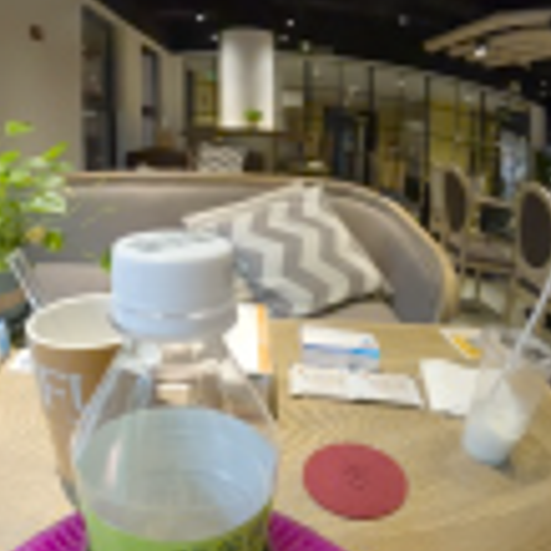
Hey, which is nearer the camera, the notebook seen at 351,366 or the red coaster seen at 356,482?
red coaster
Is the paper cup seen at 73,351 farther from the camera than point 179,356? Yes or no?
yes
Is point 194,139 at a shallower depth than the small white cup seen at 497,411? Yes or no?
no
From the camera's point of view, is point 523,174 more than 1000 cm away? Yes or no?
no
